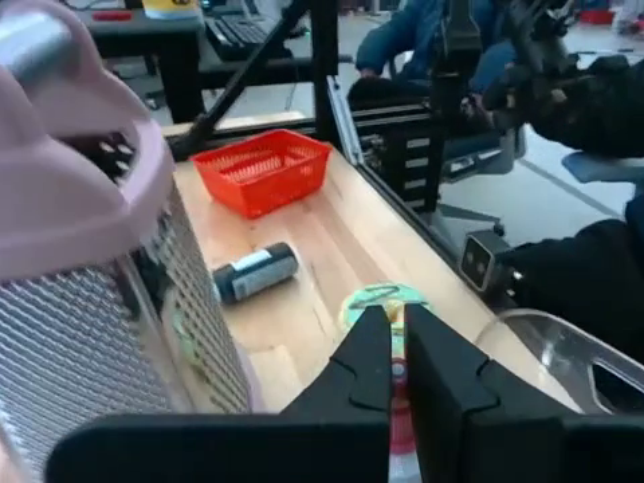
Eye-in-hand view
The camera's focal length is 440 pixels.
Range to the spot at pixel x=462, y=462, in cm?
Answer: Approx. 6.0 cm.
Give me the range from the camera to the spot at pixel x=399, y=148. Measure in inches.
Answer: Approx. 30.8 in.
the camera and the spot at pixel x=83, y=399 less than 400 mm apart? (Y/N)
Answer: Y.
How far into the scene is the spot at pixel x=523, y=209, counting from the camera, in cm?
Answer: Approx. 206.2 cm.
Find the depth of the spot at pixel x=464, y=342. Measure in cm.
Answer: Approx. 8.1 cm.
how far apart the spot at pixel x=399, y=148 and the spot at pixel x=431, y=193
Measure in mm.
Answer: Approx. 131 mm.
